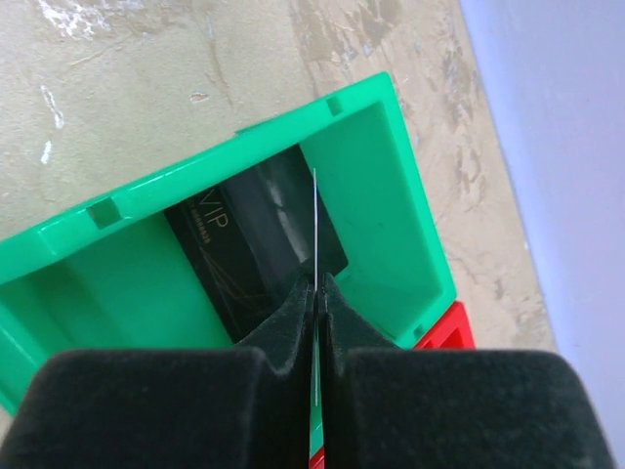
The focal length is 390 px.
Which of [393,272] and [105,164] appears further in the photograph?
[393,272]

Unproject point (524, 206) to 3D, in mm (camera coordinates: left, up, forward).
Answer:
(-218, 35, 404)

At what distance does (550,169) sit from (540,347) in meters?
0.20

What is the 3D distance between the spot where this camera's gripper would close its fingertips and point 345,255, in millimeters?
92

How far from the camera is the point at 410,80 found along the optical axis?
286 millimetres

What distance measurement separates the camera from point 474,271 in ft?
1.14

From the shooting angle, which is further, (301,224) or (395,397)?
(301,224)

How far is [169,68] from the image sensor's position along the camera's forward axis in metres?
0.18

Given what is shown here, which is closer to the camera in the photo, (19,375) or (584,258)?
(19,375)

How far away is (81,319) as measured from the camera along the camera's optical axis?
0.531 ft

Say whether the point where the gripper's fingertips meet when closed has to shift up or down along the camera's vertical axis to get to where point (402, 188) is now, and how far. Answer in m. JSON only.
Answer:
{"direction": "up", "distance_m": 0.039}

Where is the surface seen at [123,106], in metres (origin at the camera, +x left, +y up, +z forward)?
(0.089, 0.060, 0.173)

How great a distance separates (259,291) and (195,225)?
0.05 m

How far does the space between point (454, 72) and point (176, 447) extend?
13.79 inches

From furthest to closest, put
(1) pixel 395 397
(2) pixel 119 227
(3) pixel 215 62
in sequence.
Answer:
1. (3) pixel 215 62
2. (2) pixel 119 227
3. (1) pixel 395 397

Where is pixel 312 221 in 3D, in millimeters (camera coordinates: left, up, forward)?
(4, 11, 226)

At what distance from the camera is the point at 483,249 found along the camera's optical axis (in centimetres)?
35.6

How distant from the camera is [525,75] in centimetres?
34.6

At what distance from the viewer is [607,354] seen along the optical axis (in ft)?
1.50

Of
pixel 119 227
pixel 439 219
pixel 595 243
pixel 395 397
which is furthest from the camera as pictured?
pixel 595 243

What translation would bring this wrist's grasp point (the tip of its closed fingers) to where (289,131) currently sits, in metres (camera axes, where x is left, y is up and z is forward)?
(0.009, 0.054, -0.014)

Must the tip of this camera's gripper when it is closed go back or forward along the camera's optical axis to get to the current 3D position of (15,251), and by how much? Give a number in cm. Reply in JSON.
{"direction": "back", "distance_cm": 5.4}

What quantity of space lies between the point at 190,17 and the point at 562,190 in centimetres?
37.1

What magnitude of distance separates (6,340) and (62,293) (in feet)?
0.14

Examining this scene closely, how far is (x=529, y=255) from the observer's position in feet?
1.36

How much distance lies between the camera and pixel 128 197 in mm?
106

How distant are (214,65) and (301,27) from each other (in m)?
0.06
